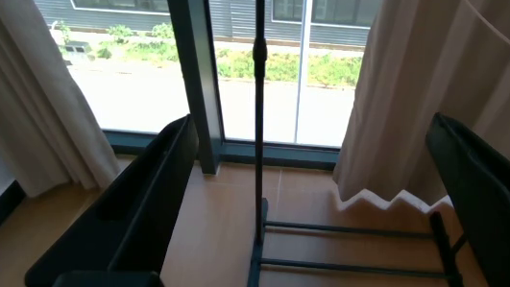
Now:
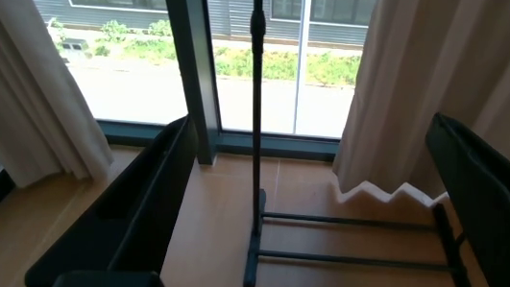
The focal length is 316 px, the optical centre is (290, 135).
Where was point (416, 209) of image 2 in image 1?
[413, 217]
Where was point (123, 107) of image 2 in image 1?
[127, 116]
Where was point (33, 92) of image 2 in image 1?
[40, 105]
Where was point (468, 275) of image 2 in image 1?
[464, 283]
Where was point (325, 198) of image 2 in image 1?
[325, 206]
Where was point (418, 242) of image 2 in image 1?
[416, 250]
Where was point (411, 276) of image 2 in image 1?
[409, 284]
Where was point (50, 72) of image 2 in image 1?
[57, 86]
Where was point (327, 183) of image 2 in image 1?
[327, 192]
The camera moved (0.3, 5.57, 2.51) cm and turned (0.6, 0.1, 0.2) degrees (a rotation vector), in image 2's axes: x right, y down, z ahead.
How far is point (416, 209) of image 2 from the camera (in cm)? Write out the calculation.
Same point in image 1: (413, 217)
Lens distortion: small
With the camera's turn undone = (413, 217) rotated by (-0.6, -0.1, -0.2) degrees = (413, 220)
Disparity in y = 220 - 209 = 11 px
Pixels from centre = 220 - 135 = 85 px
Depth = (focal length * move down - pixels from centre * move ahead) / disparity = (316 * 5.57 - 85 * 2.51) / 11 = (1760.12 - 213.35) / 11 = 1546.77 / 11 = 140.6 cm
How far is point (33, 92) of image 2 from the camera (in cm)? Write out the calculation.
Same point in image 1: (40, 105)
Lens distortion: small
With the camera's turn undone = (40, 105) rotated by (-0.6, -0.1, -0.2) degrees = (39, 109)
Disparity in y = 109 - 92 = 17 px
Pixels from centre = 109 - 135 = -26 px
Depth = (focal length * move down - pixels from centre * move ahead) / disparity = (316 * 5.57 - (-26) * 2.51) / 17 = (1760.12 - (-65.26)) / 17 = 1825.38 / 17 = 107.4 cm
